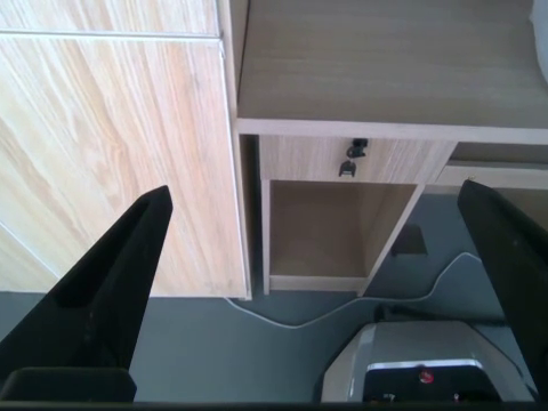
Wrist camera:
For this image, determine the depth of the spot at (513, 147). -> Measured from the camera, the spot at (513, 147) is 581 mm away.
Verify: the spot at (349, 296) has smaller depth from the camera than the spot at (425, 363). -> Nope
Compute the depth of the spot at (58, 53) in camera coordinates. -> The range from the camera to the spot at (58, 53) is 421 mm.
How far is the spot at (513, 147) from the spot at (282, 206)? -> The real-world distance between the spot at (513, 147) and the spot at (282, 206) is approximately 656 mm.
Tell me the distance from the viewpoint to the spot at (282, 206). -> The distance between the lens and the spot at (282, 206) is 1127 mm.
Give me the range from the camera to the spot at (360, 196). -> From the viewpoint of this photo, the spot at (360, 196) is 1090 mm away.
